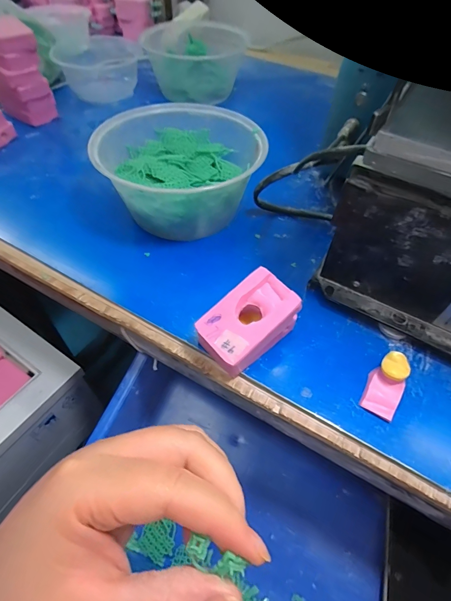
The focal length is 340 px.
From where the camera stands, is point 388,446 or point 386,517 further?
point 386,517

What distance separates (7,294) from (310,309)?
2.655 ft

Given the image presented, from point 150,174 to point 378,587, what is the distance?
1.410 feet

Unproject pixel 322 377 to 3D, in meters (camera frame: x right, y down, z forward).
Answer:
(0.074, 0.060, 0.266)

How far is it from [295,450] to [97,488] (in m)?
0.282

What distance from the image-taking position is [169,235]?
36.0cm

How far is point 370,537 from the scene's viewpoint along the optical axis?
317mm

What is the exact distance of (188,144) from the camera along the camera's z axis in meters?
0.388

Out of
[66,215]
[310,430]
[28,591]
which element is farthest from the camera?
[66,215]

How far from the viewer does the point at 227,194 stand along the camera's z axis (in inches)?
12.63

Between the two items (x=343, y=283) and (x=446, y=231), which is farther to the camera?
(x=343, y=283)

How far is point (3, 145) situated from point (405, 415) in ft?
1.829

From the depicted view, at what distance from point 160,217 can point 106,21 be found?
0.714 meters

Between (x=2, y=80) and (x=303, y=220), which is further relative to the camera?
(x=2, y=80)

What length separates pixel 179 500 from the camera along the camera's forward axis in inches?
4.90

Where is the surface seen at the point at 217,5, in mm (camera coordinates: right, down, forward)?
(-17, -629, 735)

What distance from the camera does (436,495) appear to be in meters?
0.220

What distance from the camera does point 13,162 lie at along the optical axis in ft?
1.451

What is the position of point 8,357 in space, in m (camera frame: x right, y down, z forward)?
(-0.290, 0.076, 0.461)

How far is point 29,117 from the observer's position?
0.484 metres

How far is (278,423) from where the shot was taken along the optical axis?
0.277m

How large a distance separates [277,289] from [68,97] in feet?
1.757

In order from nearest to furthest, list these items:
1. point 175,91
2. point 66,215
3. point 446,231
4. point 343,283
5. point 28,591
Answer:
1. point 28,591
2. point 446,231
3. point 343,283
4. point 66,215
5. point 175,91
